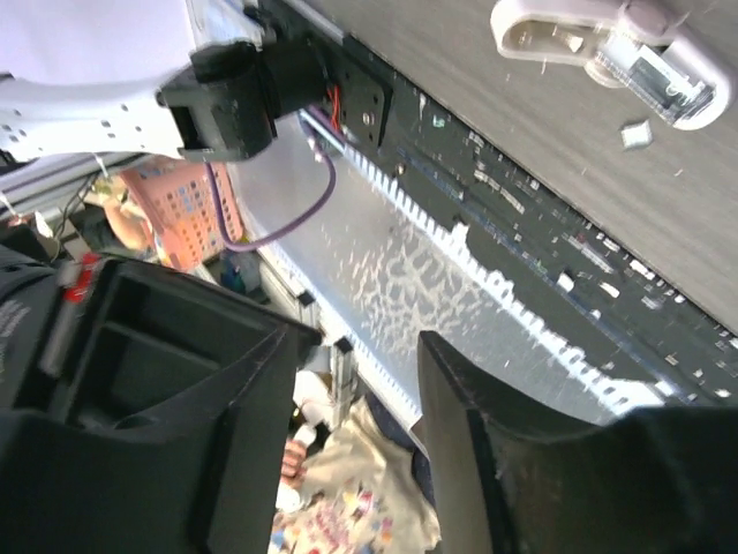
[INFO] depth to the spot at pixel (408, 165): 0.406 metres
[INFO] larger camera distance the spot at pixel (635, 449) or the spot at pixel (202, 528): the spot at pixel (202, 528)
[INFO] the spot at pixel (234, 212) to the spot at pixel (356, 221) depth separation: 0.380 metres
[INFO] the spot at pixel (542, 58) distance from lens: 0.213 metres
[INFO] viewer distance to the spot at pixel (534, 332): 0.386 metres
[INFO] the spot at pixel (635, 449)–the spot at pixel (234, 212) distance: 0.943 metres
[INFO] the spot at pixel (202, 528) to the spot at pixel (408, 165) dist: 0.372 metres
